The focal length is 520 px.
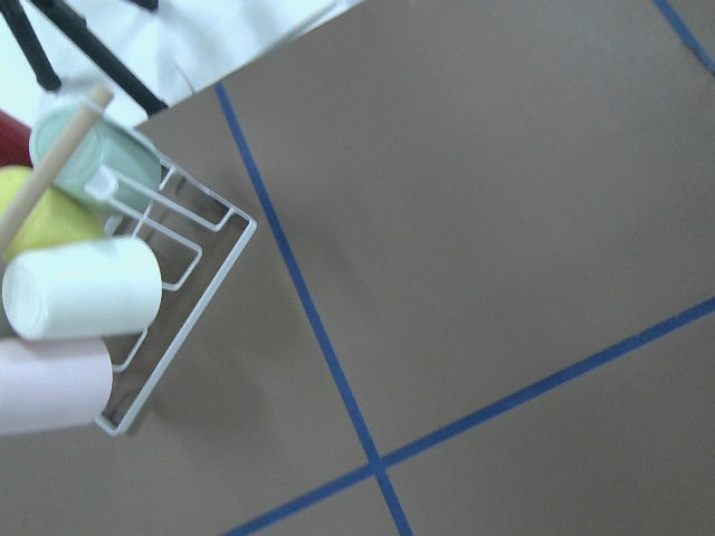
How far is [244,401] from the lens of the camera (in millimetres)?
457

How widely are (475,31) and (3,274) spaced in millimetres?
435

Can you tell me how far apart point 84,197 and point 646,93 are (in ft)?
1.50

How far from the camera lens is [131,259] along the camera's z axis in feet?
1.23

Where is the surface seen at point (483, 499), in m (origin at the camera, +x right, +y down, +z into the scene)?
(0.098, 0.179, 0.406)

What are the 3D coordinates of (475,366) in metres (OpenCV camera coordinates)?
(0.096, 0.079, 0.427)

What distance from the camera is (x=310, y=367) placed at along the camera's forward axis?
452 millimetres

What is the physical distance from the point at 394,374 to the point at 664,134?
303mm

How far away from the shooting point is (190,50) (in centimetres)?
127.2

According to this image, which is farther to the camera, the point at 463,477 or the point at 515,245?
the point at 515,245

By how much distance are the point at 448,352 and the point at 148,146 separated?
284mm

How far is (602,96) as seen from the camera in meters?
0.45

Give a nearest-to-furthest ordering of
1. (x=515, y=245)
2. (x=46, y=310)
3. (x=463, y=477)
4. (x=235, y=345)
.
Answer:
(x=46, y=310), (x=463, y=477), (x=515, y=245), (x=235, y=345)

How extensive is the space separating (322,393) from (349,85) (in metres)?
0.29

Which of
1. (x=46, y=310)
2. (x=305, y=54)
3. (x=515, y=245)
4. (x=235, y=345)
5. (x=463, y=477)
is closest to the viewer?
(x=46, y=310)

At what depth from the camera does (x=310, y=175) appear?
48.8cm

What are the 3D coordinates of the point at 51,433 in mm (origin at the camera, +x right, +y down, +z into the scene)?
(-286, 152, 485)

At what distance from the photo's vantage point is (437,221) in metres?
0.46

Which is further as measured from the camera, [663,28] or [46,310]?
[663,28]

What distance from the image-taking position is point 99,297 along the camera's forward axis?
1.164 ft

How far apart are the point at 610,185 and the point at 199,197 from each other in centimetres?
37.1

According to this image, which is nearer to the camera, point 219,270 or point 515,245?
point 515,245

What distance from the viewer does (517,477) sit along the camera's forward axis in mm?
404
